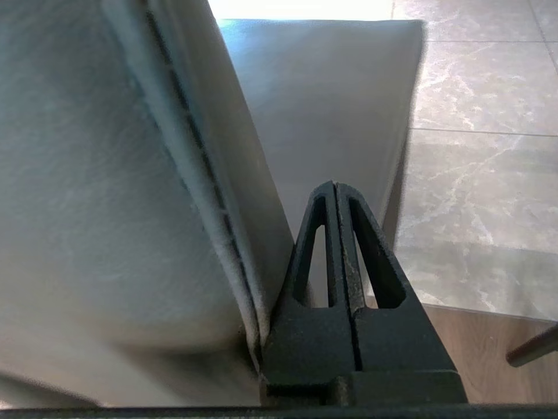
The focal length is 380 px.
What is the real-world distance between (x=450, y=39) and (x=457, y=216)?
3.150 ft

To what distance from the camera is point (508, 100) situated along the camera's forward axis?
1.199 metres

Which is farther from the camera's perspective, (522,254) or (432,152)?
(432,152)

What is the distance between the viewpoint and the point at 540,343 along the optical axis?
572 mm

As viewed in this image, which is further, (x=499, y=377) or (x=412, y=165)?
(x=412, y=165)

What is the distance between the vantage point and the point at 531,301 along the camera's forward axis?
752mm

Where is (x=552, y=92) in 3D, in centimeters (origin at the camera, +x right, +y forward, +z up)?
(92.6, 119.2, 39.7)

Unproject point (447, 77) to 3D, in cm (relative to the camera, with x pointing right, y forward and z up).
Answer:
(62.3, 133.4, 48.7)

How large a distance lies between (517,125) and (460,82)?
0.939 feet

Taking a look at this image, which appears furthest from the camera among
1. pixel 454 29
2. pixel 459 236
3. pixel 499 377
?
pixel 454 29

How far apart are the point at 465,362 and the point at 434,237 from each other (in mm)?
306

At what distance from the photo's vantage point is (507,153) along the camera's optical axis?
104.3 cm

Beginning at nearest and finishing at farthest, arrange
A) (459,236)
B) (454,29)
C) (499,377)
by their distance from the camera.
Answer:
(499,377)
(459,236)
(454,29)

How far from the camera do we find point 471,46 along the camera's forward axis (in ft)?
4.749

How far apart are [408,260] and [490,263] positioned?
0.185m

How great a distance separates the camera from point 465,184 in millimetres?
995

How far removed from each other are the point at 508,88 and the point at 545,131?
245mm

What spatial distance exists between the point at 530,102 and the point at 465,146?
0.330 meters

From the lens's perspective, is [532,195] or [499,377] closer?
[499,377]

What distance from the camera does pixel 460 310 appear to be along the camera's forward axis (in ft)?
2.517

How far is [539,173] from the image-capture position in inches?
38.53

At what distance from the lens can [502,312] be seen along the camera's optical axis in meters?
0.748

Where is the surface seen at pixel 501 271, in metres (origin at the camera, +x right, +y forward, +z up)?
(0.505, 0.810, -0.140)
